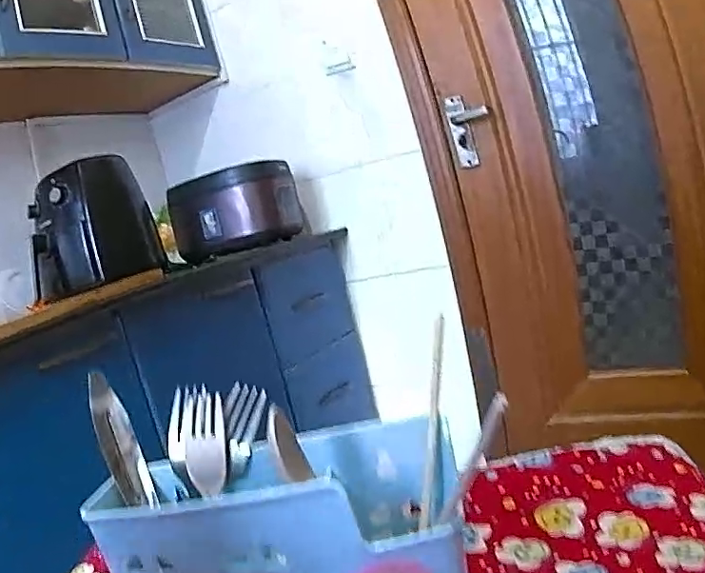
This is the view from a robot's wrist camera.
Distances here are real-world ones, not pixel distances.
Q1. Work out how far the spot at pixel (123, 437) is from the spot at pixel (447, 253).
A1. Close to 1.22 meters.

Q2. Work out how far the spot at pixel (451, 227) is from the spot at pixel (213, 104).
A2. Close to 0.77 meters.

Q3. Work out how far the spot at pixel (326, 444) is from the spot at pixel (326, 486).
A3. Close to 0.06 meters.

